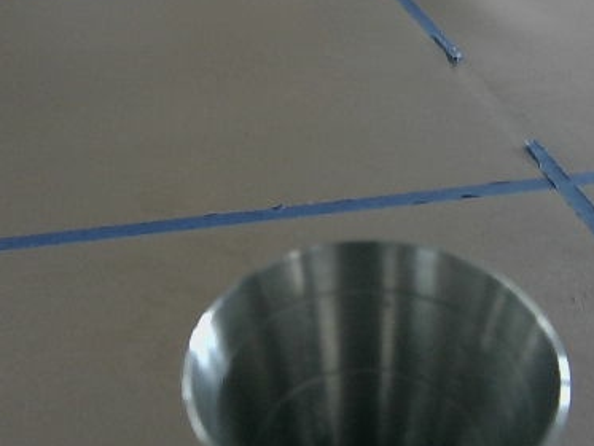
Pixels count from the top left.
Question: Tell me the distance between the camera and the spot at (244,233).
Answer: approximately 13.2 in

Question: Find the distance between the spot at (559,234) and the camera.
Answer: approximately 12.4 in

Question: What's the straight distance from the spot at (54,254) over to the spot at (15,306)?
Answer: approximately 1.4 in

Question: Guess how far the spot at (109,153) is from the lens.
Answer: approximately 15.9 in

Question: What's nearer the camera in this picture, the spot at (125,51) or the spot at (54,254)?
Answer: the spot at (54,254)

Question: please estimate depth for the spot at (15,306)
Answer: approximately 11.8 in

